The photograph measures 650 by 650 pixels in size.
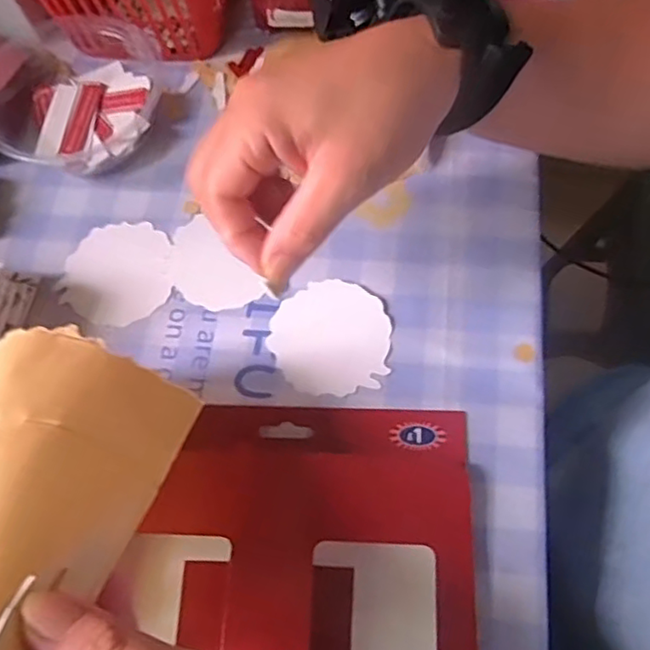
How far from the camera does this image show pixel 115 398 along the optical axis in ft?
0.82

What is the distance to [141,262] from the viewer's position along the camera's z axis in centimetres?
38.2

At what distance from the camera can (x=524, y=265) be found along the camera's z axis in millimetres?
365

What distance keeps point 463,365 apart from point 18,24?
15.33 inches

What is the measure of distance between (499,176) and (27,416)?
0.30 metres

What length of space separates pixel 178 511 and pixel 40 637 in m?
0.12

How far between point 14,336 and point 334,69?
0.18 meters

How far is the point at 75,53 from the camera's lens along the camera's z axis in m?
0.45

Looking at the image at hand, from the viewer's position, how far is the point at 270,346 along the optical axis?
35.5 cm

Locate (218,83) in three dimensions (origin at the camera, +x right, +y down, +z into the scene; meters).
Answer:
(-0.074, -0.168, 0.431)

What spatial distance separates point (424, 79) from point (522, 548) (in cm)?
22.5

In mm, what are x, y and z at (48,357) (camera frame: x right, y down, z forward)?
(-117, 14, 260)

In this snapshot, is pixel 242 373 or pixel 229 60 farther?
pixel 229 60

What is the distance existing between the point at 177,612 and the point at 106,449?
11.3 centimetres

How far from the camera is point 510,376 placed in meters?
0.34

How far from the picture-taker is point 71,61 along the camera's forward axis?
1.483 feet

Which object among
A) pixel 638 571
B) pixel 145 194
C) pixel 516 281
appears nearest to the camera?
pixel 638 571

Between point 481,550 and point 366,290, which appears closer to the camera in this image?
point 481,550

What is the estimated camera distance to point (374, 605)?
302mm

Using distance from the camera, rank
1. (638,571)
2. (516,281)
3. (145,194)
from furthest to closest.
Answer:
(145,194) → (516,281) → (638,571)

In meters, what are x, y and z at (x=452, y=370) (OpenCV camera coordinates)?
(0.072, 0.026, 0.341)

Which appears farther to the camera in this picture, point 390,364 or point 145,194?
point 145,194

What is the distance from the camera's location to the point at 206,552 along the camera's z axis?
0.31 meters
